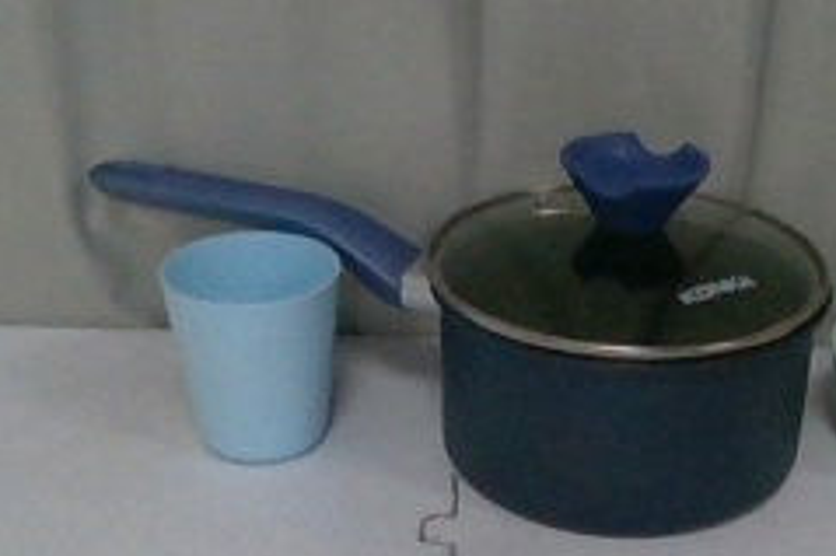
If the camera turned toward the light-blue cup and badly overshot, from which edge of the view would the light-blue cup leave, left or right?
right

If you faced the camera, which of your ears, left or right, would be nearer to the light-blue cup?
right

